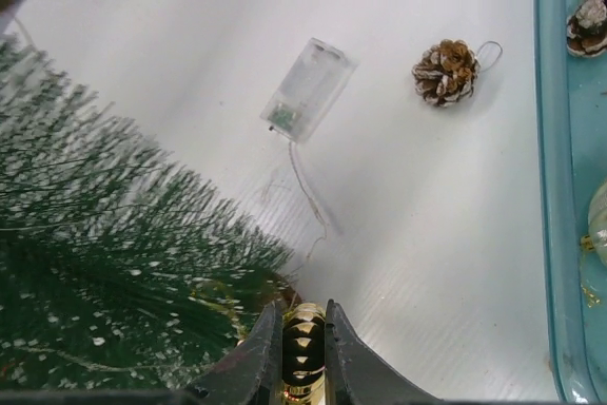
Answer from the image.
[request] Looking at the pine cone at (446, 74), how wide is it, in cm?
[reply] 4.1 cm.
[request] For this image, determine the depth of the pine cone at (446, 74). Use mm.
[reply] 277 mm.
